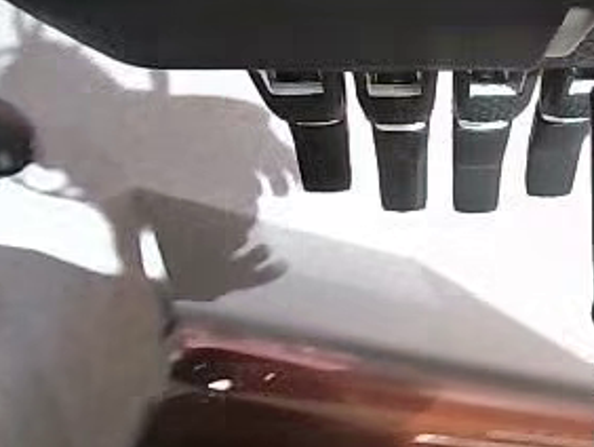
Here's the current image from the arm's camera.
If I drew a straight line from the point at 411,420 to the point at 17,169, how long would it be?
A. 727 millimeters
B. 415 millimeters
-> B
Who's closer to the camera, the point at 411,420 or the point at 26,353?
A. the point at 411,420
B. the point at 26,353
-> A
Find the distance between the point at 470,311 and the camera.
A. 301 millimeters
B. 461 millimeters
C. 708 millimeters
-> C
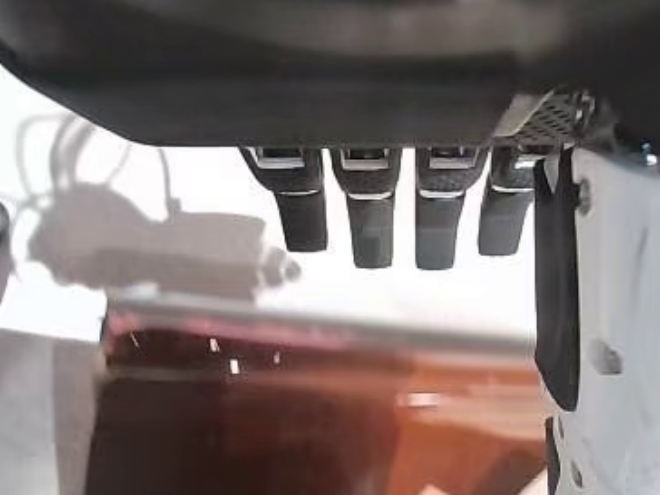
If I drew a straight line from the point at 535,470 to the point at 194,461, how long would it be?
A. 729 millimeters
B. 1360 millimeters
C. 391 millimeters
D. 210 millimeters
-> D
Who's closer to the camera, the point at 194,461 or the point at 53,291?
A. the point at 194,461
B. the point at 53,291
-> A
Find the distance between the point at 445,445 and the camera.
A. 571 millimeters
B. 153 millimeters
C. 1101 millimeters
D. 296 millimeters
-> D
